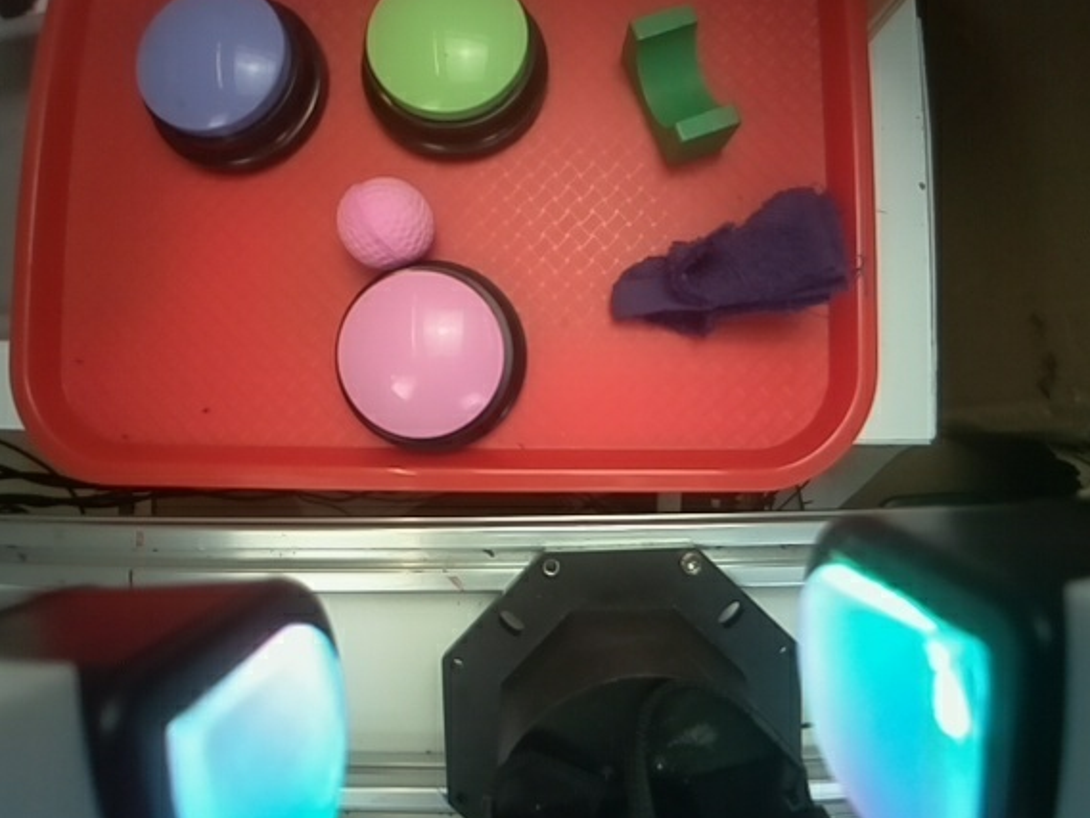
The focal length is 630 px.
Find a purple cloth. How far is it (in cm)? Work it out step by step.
Location: (778, 263)
Opposite edges: (612, 299), (841, 236)
Size in pixels = sqrt((841 - 612)^2 + (299 - 236)^2) = 238 px
True size ≈ 10.3 cm
Depth = focal length * true size / size in pixels = 630 * 10.3 / 238 = 27.3 cm
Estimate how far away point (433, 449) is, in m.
0.29
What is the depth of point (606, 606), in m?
0.26
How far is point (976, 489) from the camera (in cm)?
30.9
